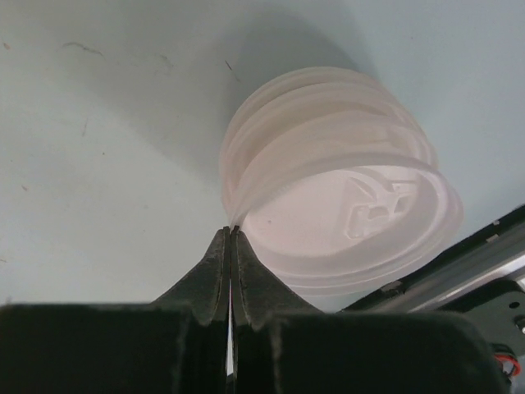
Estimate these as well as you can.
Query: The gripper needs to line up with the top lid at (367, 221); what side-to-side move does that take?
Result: Roughly 2.5in to the right.
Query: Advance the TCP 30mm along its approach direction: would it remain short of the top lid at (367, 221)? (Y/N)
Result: N
